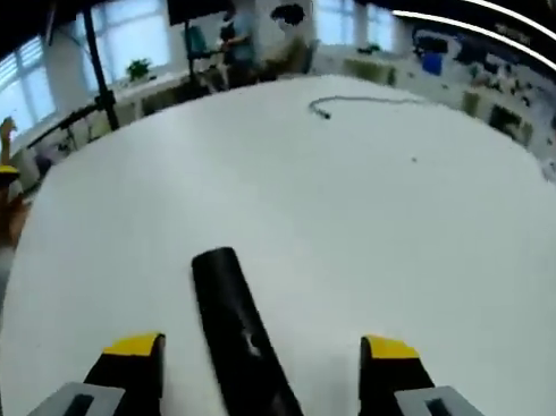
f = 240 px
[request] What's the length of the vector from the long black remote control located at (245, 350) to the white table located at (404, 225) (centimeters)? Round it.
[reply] The distance is about 18 centimeters.
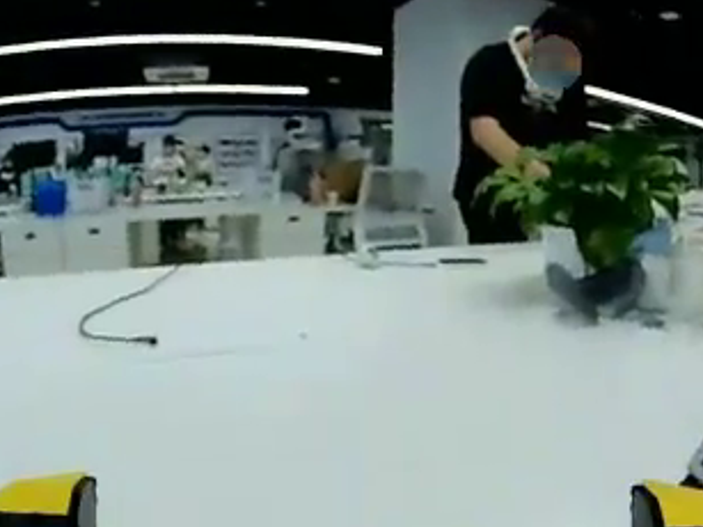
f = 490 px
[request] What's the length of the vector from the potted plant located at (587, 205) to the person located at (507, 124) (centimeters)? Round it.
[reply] The distance is about 78 centimeters.
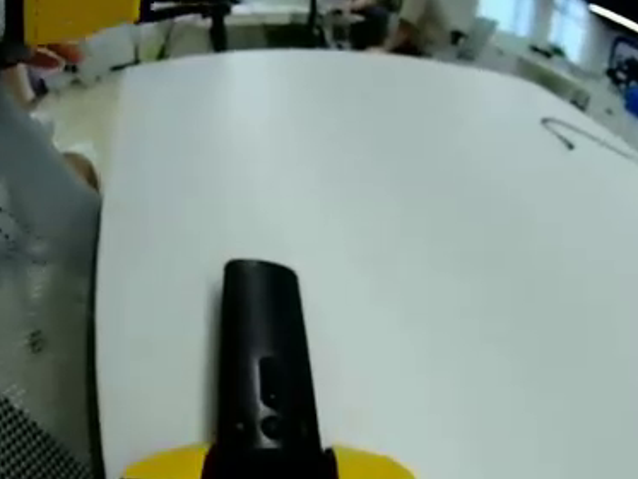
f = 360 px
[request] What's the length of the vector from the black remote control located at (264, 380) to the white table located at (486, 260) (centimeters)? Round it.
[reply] The distance is about 17 centimeters.
